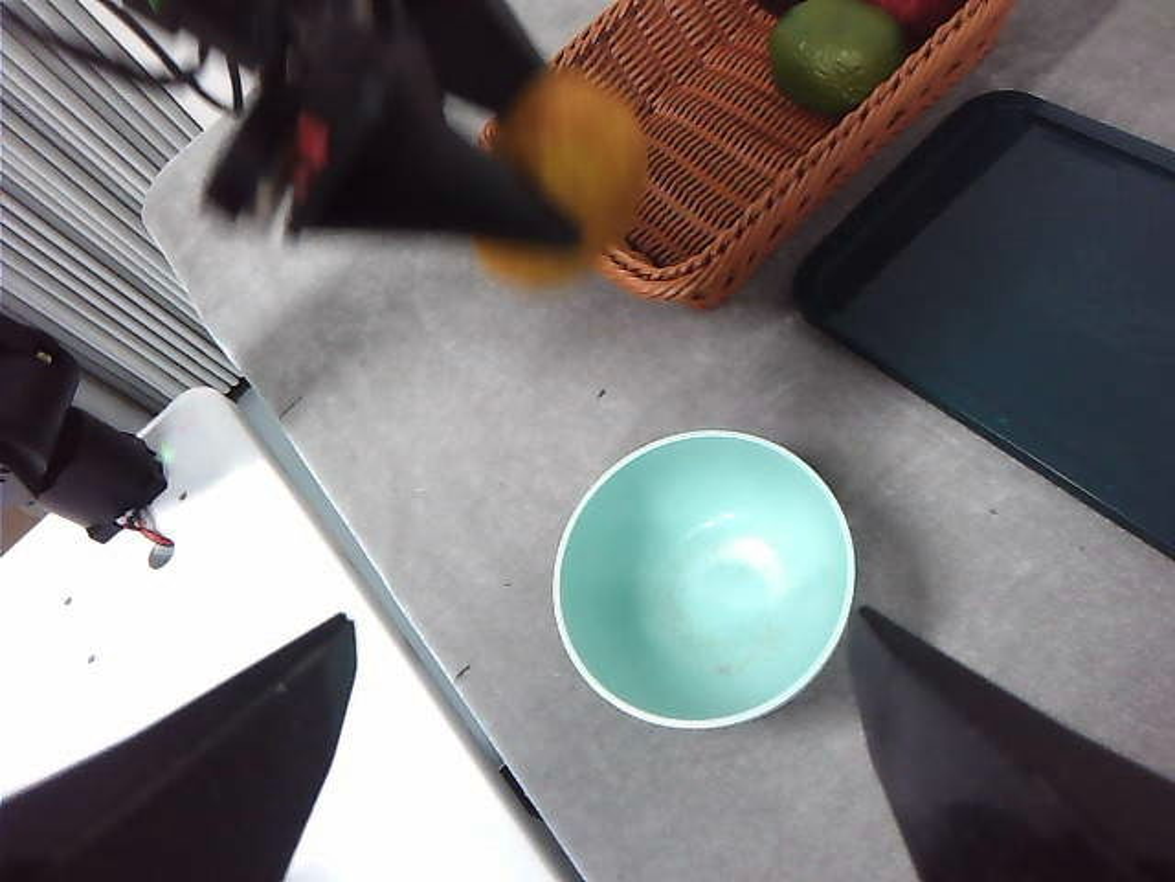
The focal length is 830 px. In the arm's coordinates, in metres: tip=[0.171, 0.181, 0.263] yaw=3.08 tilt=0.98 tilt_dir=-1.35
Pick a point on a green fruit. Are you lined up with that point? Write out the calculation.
Green fruit: pixel (834, 46)
Spot straight below the gripper: (838, 834)
Offset right in the image ≈ 0.056 m
Offset up in the image ≈ 0.344 m
Image right, in the arm's axes = (cos(yaw), sin(yaw)) = (cos(3.08), sin(3.08)) = (-0.998, 0.062)
Image up, in the arm's axes = (-sin(yaw), cos(yaw)) = (-0.062, -0.998)
Move = offset right · image right + offset up · image up = 0.056 · (-0.998, 0.062) + 0.344 · (-0.062, -0.998) = (-0.077, -0.340) m
New position = tip + move = (0.171, 0.181) + (-0.077, -0.340) = (0.094, -0.159) m
Distance to move = √((-0.077)² + (-0.340)²) = 0.349 m
Lined up (within 0.02 m)? 0.349 ≥ 0.02, so no
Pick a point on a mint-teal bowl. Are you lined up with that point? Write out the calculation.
Mint-teal bowl: pixel (704, 561)
Spot straight below the gripper: (838, 834)
Offset right in the image ≈ -0.043 m
Offset up in the image ≈ 0.112 m
Image right, in the arm's axes = (cos(yaw), sin(yaw)) = (cos(3.08), sin(3.08)) = (-0.998, 0.062)
Image up, in the arm's axes = (-sin(yaw), cos(yaw)) = (-0.062, -0.998)
Move = offset right · image right + offset up · image up = -0.043 · (-0.998, 0.062) + 0.112 · (-0.062, -0.998) = (0.036, -0.114) m
New position = tip + move = (0.171, 0.181) + (0.036, -0.114) = (0.207, 0.067) m
Distance to move = √(0.036² + (-0.114)²) = 0.120 m
Lined up (within 0.02 m)? 0.120 ≥ 0.02, so no
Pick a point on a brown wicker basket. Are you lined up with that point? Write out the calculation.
Brown wicker basket: pixel (740, 160)
Spot straight below the gripper: (838, 834)
Offset right in the image ≈ -0.003 m
Offset up in the image ≈ 0.343 m
Image right, in the arm's axes = (cos(yaw), sin(yaw)) = (cos(3.08), sin(3.08)) = (-0.998, 0.062)
Image up, in the arm's axes = (-sin(yaw), cos(yaw)) = (-0.062, -0.998)
Move = offset right · image right + offset up · image up = -0.003 · (-0.998, 0.062) + 0.343 · (-0.062, -0.998) = (-0.018, -0.343) m
New position = tip + move = (0.171, 0.181) + (-0.018, -0.343) = (0.153, -0.162) m
Distance to move = √((-0.018)² + (-0.343)²) = 0.343 m
Lined up (within 0.02 m)? 0.343 ≥ 0.02, so no
